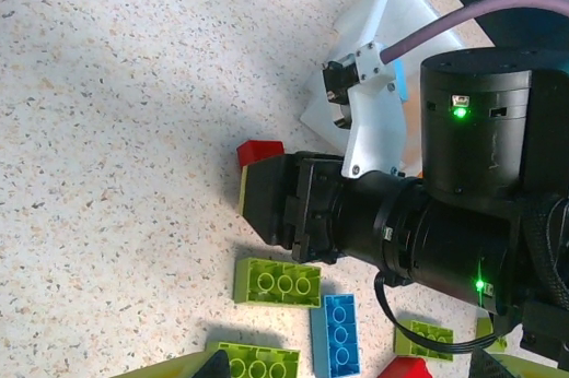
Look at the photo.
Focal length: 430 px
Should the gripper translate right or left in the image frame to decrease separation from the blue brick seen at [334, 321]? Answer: left
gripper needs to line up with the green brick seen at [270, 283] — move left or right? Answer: left
